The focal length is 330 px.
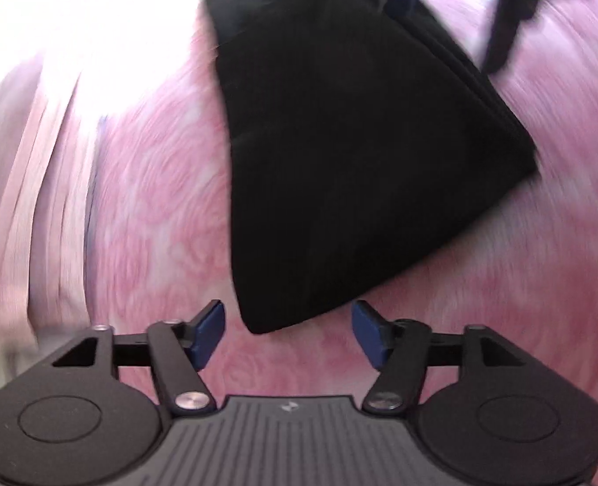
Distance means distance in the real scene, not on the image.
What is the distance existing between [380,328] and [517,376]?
0.152ft

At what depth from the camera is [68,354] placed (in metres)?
0.076

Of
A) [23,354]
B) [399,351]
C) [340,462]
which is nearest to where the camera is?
[340,462]

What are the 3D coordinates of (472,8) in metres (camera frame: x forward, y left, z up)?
(0.173, -0.128, 0.170)

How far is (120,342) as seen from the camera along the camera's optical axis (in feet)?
0.290

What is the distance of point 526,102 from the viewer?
149 millimetres

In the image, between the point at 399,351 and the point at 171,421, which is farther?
the point at 399,351

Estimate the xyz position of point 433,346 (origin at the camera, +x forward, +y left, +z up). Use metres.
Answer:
(0.090, -0.040, -0.031)

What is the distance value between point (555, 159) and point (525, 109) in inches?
1.35

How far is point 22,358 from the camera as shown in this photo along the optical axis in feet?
0.929

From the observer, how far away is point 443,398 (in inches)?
2.45

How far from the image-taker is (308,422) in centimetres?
5.9

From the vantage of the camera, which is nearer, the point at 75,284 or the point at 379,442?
the point at 379,442

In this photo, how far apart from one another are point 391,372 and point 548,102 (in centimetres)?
18.0

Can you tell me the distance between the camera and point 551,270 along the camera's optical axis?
0.141 meters

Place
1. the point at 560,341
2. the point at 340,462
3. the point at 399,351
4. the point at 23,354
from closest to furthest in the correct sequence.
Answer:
the point at 340,462 < the point at 399,351 < the point at 560,341 < the point at 23,354

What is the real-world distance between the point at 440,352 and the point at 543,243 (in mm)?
112

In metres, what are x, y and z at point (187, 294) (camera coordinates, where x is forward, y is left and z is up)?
(0.255, 0.089, -0.042)

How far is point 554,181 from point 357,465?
18.1 centimetres

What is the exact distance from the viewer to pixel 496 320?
15.2cm

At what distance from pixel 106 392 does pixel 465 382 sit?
8.2 centimetres

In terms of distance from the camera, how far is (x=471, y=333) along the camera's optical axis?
0.089 metres
